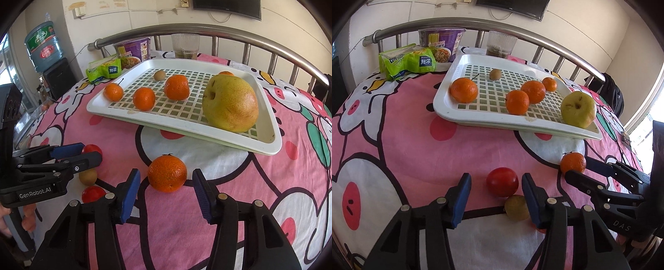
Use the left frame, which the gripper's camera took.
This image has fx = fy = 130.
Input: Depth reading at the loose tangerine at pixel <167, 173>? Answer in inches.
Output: 4.5 inches or so.
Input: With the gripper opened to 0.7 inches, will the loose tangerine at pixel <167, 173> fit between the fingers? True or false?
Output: false
